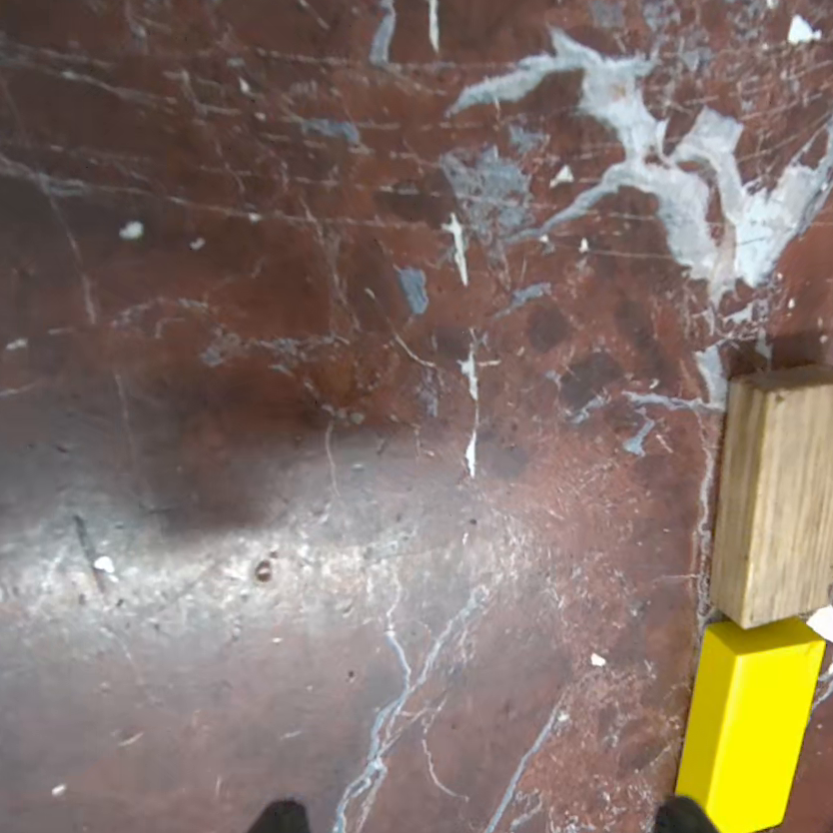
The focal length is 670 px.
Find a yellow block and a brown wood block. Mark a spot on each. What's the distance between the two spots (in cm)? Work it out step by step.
Yellow block: pixel (756, 683), depth ≈ 17.9 cm
Brown wood block: pixel (796, 413), depth ≈ 15.6 cm
Difference across the image ≈ 6.6 cm
Depth difference = 17.9 − 15.6 = 2.3 cm
Straight-line distance = √(difference across the image² + depth difference²) = √(6.6² + 2.3²) = 7.0 cm
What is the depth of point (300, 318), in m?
0.127
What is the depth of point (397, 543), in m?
0.148
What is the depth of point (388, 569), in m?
0.150
